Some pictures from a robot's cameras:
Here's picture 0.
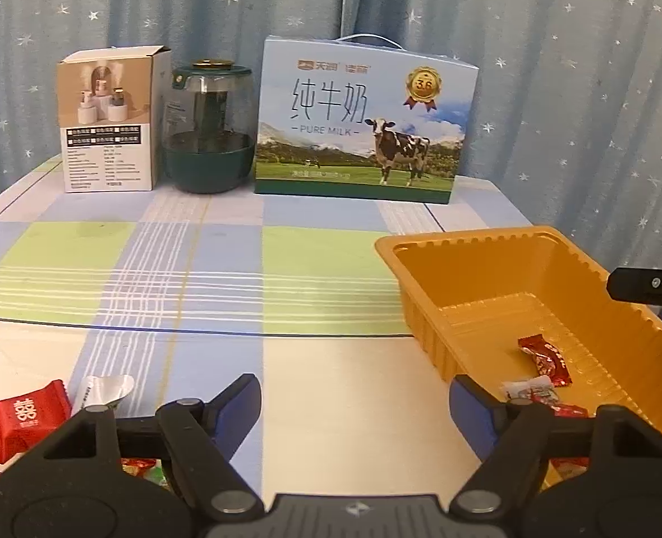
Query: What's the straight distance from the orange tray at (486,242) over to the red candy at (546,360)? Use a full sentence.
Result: As the crow flies, the orange tray at (486,242) to the red candy at (546,360) is 122 mm.
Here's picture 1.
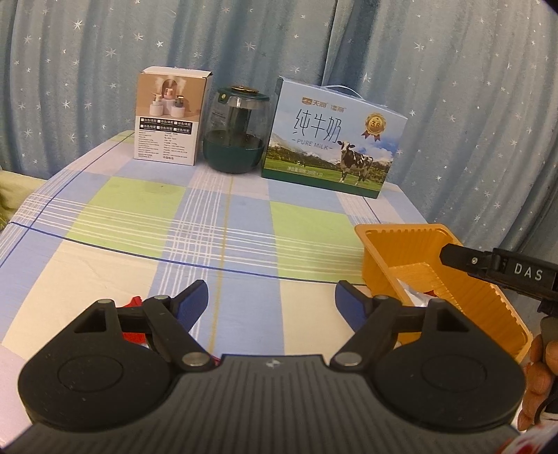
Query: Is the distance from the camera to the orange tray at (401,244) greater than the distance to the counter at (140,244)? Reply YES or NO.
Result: YES.
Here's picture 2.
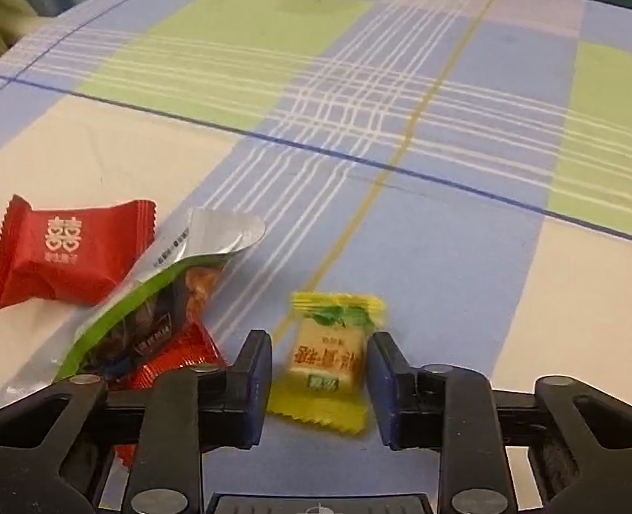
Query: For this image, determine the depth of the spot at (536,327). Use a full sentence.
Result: Seen from the camera, the spot at (536,327) lies at a depth of 178 mm.
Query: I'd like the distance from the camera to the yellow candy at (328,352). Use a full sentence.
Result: In this image, the depth of the yellow candy at (328,352) is roughly 168 mm.
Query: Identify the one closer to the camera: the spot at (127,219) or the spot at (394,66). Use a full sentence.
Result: Between the spot at (394,66) and the spot at (127,219), the nearer to the camera turns out to be the spot at (127,219).
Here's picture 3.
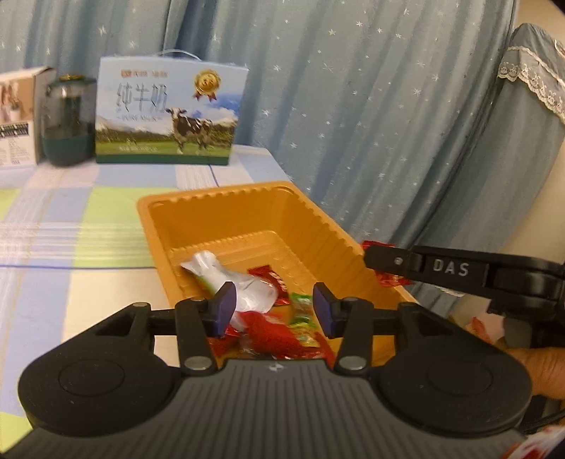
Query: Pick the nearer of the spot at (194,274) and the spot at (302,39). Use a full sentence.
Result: Between the spot at (302,39) and the spot at (194,274), the nearer to the camera turns out to be the spot at (194,274).
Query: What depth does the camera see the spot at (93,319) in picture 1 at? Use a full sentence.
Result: Relative to the camera, the spot at (93,319) in picture 1 sits at a depth of 75 mm.
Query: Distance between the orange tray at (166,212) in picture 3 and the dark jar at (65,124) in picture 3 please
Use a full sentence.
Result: In the real scene, the orange tray at (166,212) in picture 3 and the dark jar at (65,124) in picture 3 are separated by 322 mm, point to point.
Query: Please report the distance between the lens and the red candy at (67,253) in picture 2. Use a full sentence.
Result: The red candy at (67,253) in picture 2 sits 193 mm from the camera.
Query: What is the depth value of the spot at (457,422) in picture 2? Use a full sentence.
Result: Measured from the camera, the spot at (457,422) in picture 2 is 78 mm away.
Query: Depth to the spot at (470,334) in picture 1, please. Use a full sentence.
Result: The depth of the spot at (470,334) in picture 1 is 58 mm.
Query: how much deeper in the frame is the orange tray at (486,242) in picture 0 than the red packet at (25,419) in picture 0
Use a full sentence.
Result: The depth offset of the orange tray at (486,242) in picture 0 relative to the red packet at (25,419) in picture 0 is 169 mm.
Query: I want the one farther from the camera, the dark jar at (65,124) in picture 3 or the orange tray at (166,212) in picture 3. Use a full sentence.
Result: Between the dark jar at (65,124) in picture 3 and the orange tray at (166,212) in picture 3, the more distant from the lens is the dark jar.
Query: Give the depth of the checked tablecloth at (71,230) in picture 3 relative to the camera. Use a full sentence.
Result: The camera sees the checked tablecloth at (71,230) in picture 3 at a depth of 274 mm.
